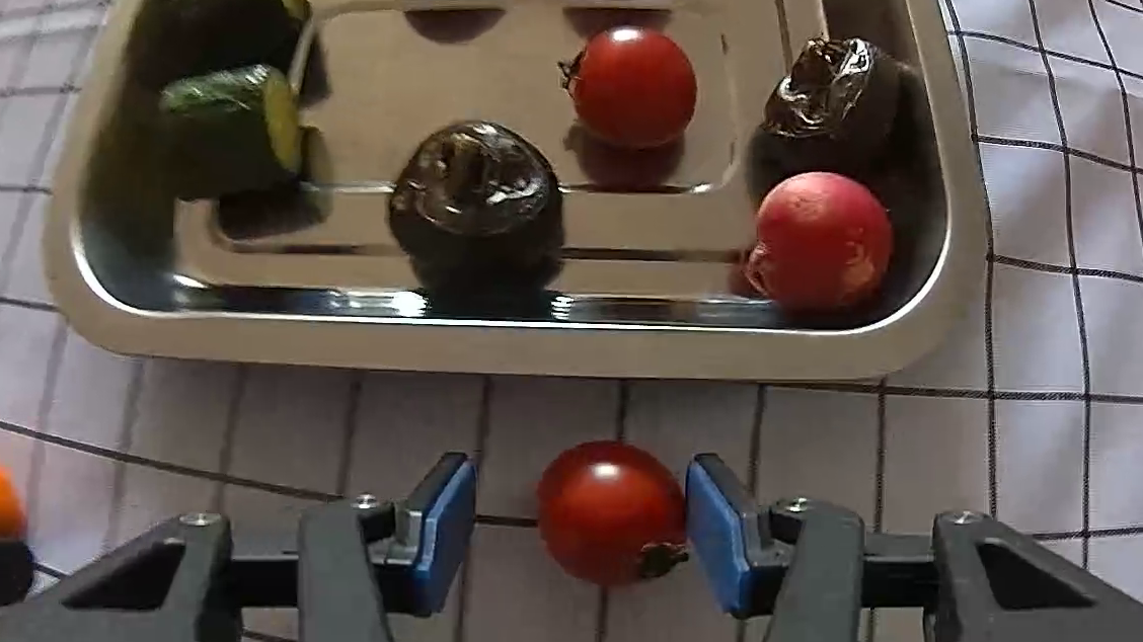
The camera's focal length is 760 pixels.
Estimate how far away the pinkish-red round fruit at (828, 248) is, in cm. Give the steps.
True span ≈ 3.4 cm
Opposite edges: (756, 228), (889, 265)
Span in the image = √((889 − 756)² + (265 − 228)²) = 138 px
Distance = focal length × true span ÷ span in the image = 760 × 3.4 ÷ 138 = 18.7 cm
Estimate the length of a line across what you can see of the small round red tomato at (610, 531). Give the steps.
True span ≈ 3.1 cm
Opposite edges: (609, 440), (612, 587)
Span in the image = √((612 − 609)² + (587 − 440)²) = 147 px
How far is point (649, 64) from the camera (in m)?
0.19
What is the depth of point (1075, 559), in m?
0.17
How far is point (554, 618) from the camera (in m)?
0.17
